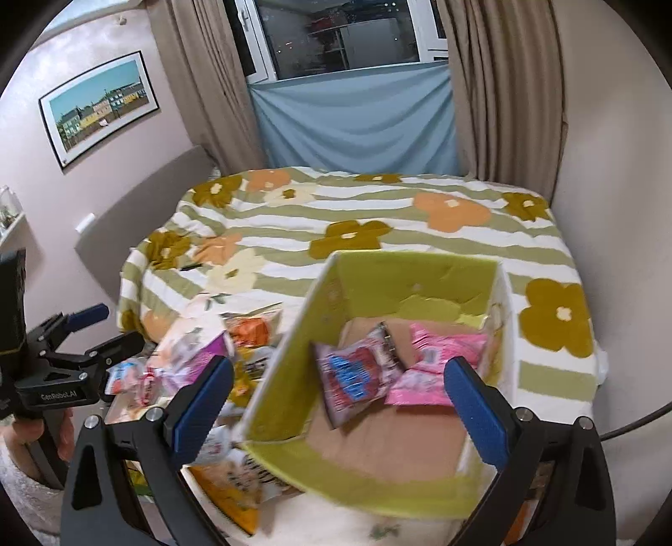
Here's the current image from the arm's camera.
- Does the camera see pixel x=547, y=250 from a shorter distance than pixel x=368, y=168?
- Yes.
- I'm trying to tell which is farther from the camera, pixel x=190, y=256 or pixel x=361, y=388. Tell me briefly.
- Looks like pixel x=190, y=256.
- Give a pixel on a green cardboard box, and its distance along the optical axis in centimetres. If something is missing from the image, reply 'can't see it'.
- x=295, y=374, 30.5 cm
